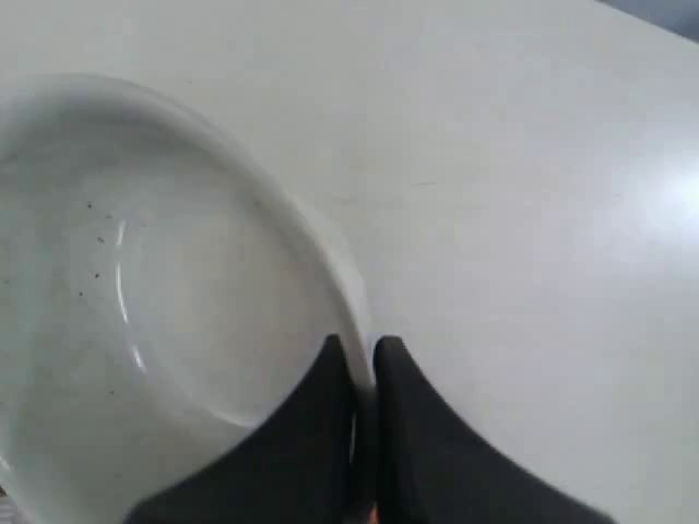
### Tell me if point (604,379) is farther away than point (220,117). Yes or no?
Yes.

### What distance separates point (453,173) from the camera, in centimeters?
Roughly 37.3 cm.

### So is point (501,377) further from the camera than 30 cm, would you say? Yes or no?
Yes.

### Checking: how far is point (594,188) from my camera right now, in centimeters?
Roughly 42.9 cm.

